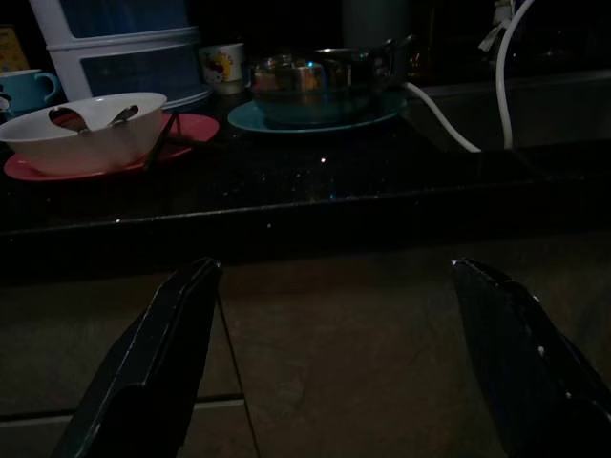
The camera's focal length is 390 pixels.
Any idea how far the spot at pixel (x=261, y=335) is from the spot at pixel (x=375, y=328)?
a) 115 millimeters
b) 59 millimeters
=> a
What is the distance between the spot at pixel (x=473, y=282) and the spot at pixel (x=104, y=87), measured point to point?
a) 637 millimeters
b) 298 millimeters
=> a
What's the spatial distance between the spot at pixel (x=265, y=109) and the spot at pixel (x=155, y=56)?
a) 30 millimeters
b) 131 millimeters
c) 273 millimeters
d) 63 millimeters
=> c
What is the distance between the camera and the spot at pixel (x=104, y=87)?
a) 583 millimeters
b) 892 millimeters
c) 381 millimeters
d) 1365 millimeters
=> a
